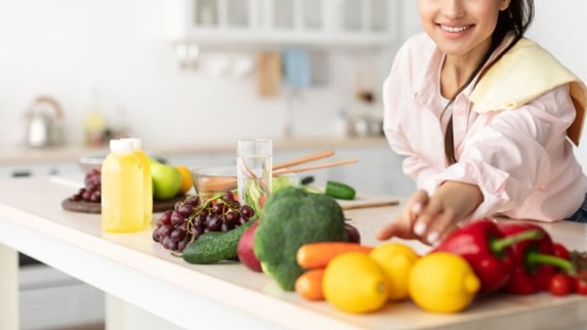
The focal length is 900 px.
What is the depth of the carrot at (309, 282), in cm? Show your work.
Edges: (313, 269), (313, 301)
True size: about 4.3 cm
Size in the image = 301 - 269 = 32 px
Depth = focal length * true size / size in the image = 900 * 4.3 / 32 = 120.9 cm
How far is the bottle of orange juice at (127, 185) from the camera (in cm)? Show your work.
Edges: (119, 139), (124, 233)
True size: about 19.0 cm
Size in the image = sqrt((124 - 119)^2 + (233 - 139)^2) = 94 px
Depth = focal length * true size / size in the image = 900 * 19.0 / 94 = 181.9 cm
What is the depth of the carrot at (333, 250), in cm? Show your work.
Edges: (296, 259), (372, 247)
True size: about 10.6 cm
Size in the image = sqrt((372 - 296)^2 + (259 - 247)^2) = 77 px
Depth = focal length * true size / size in the image = 900 * 10.6 / 77 = 123.9 cm
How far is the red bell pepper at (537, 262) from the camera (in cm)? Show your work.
Edges: (499, 226), (573, 289)
True size: about 13.3 cm
Size in the image = sqrt((573 - 499)^2 + (289 - 226)^2) = 97 px
Depth = focal length * true size / size in the image = 900 * 13.3 / 97 = 123.4 cm
